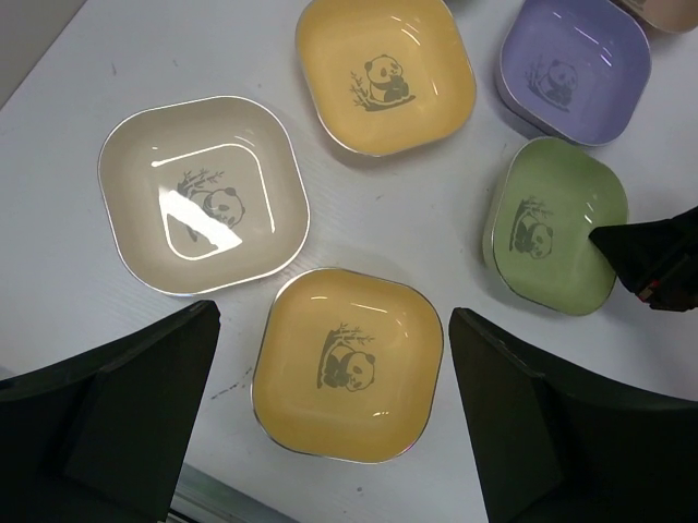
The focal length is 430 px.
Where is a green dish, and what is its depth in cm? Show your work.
Location: (556, 195)
Opposite edges: (533, 301), (583, 152)
Span in the image = sqrt((583 - 533)^2 + (301 - 152)^2) = 157 px
Real span ≈ 14.5 cm
Depth = focal length * real span / span in the image = 430 * 14.5 / 157 = 39.7 cm
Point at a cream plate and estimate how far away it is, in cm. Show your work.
Location: (207, 202)
Opposite edges: (110, 218), (297, 169)
Span in the image = sqrt((297 - 110)^2 + (218 - 169)^2) = 193 px
Real span ≈ 14.2 cm
Depth = focal length * real span / span in the image = 430 * 14.2 / 193 = 31.6 cm
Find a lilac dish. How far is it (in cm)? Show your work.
Location: (575, 60)
Opposite edges: (507, 35), (640, 95)
Span in the image = sqrt((640 - 507)^2 + (95 - 35)^2) = 146 px
Real span ≈ 14.0 cm
Depth = focal length * real span / span in the image = 430 * 14.0 / 146 = 41.2 cm
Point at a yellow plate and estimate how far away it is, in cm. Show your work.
Location: (386, 65)
Opposite edges: (311, 90), (462, 43)
Span in the image = sqrt((462 - 311)^2 + (90 - 43)^2) = 158 px
Real span ≈ 13.8 cm
Depth = focal length * real span / span in the image = 430 * 13.8 / 158 = 37.6 cm
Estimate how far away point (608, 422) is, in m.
0.06
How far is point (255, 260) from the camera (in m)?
0.35
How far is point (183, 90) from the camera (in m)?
0.35
